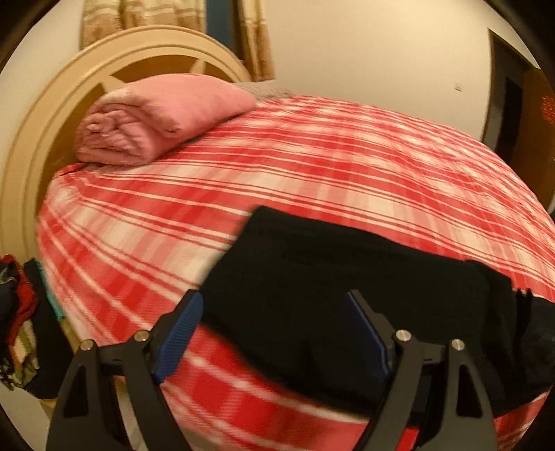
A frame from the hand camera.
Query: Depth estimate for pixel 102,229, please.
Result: approximately 23.5 cm
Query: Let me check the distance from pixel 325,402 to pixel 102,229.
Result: approximately 32.9 cm
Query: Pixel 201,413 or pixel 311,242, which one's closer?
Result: pixel 201,413
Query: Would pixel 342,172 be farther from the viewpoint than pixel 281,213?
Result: yep
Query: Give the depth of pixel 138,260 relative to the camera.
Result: approximately 19.3 cm
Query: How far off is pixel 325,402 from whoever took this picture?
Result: approximately 10.2 cm
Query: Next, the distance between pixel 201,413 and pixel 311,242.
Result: approximately 16.4 cm
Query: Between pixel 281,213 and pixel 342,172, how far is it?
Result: approximately 18.1 cm
